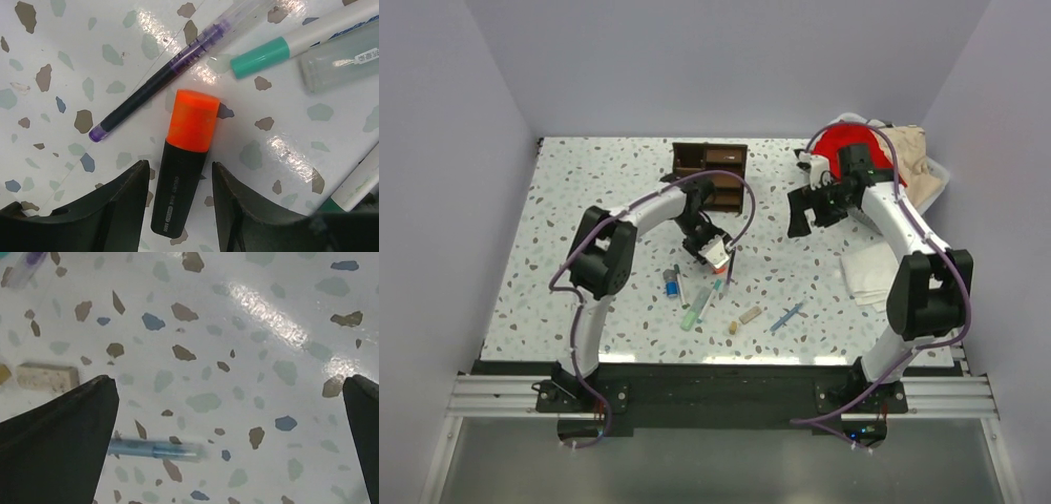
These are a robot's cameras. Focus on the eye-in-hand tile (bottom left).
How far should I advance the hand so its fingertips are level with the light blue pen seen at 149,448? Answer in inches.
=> 2.0 in.
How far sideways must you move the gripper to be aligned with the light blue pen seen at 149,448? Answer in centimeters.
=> Left: 6.5 cm.
